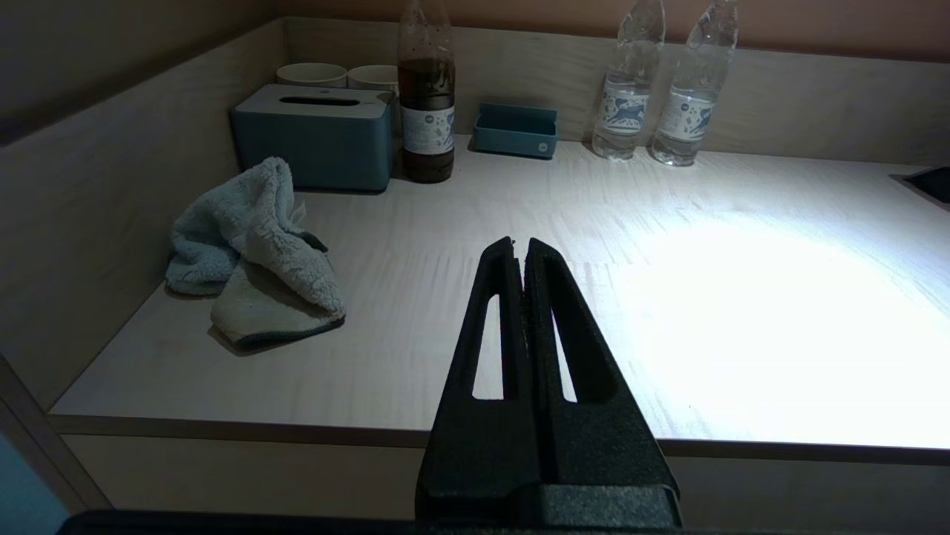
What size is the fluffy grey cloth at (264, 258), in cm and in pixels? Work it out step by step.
Real size ≈ 11.0 cm
Endpoints: (189, 294), (314, 236)
Apparent size = √((314 - 189)² + (294 - 236)²) = 138 px
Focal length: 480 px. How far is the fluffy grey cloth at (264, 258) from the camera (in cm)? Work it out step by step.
Depth = focal length · real size / apparent size = 480 · 11.0 / 138 = 38.3 cm
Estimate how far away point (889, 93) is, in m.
0.69
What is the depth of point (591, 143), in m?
0.73
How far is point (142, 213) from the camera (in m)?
0.38
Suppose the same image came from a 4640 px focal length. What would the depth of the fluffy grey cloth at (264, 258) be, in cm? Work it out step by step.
Depth = focal length · real size / apparent size = 4640 · 11.0 / 138 = 369.9 cm
